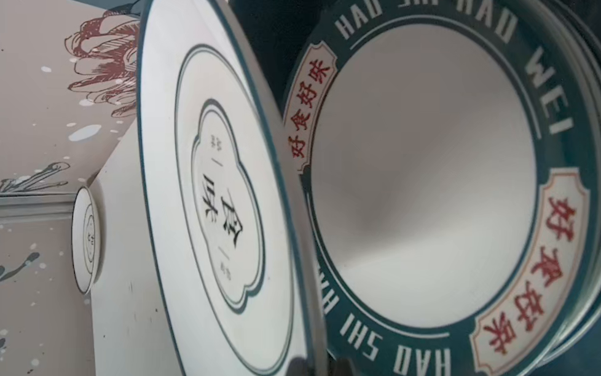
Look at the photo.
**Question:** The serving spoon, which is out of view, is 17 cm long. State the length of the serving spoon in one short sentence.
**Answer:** The serving spoon is 17 cm long.

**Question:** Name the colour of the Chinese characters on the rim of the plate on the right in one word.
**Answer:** Red

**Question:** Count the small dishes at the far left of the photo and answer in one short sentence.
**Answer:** There is one small dish at the far left.

**Question:** The spot at pixel (598, 247) or the spot at pixel (490, 196): which one is farther away from the camera?
**Answer:** spot at pixel (490, 196)

**Question:** Give the depth of the spot at pixel (397, 119) relative to the camera. [cm] No need to be exact.
**Answer:** 19

**Question:** Give the depth of the spot at pixel (565, 353) relative to the camera. [cm] No need to be exact.
**Answer:** 18

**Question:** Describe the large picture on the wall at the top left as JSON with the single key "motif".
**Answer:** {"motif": "flower"}

